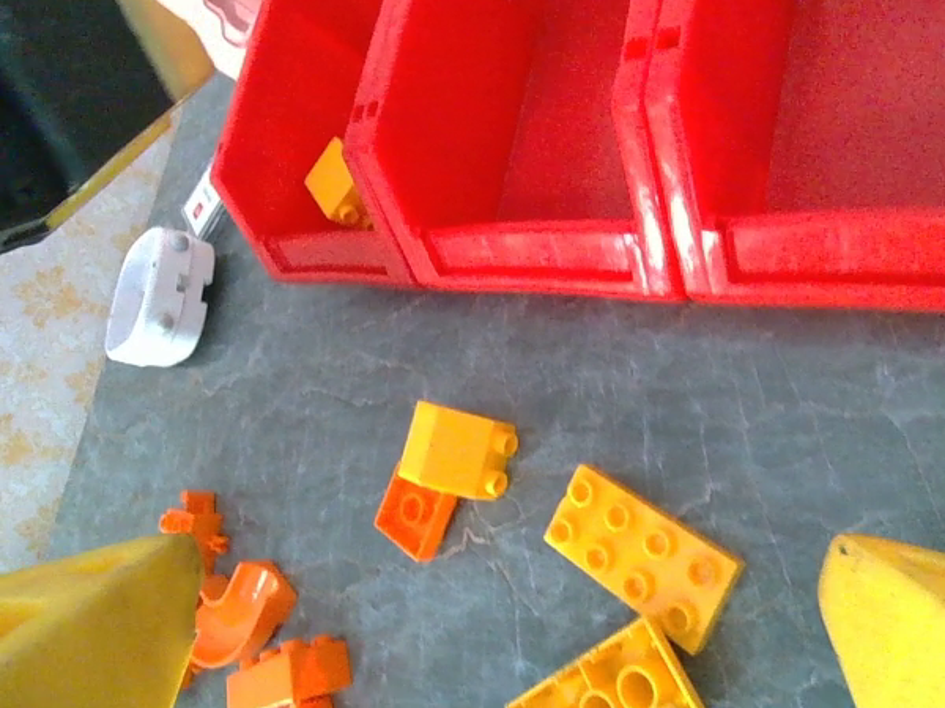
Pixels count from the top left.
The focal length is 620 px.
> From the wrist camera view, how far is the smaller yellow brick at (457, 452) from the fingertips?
6.0 inches
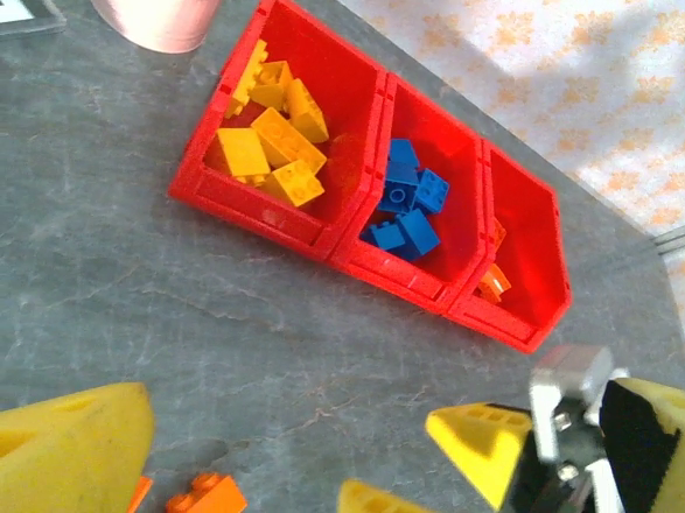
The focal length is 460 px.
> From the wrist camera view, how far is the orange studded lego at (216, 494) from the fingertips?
7.7 inches
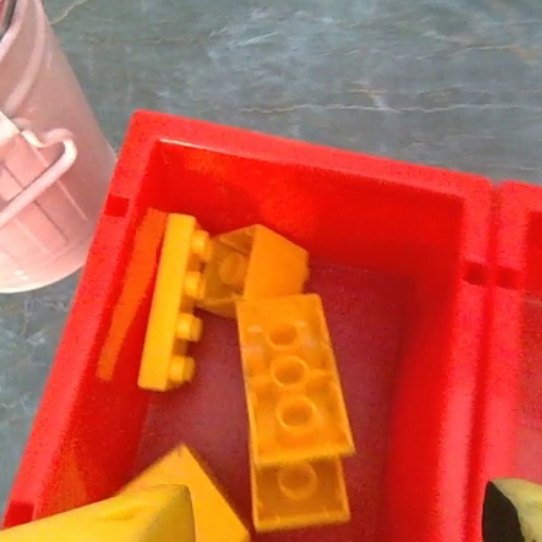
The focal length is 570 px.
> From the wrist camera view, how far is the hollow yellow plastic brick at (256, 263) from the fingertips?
5.3 inches
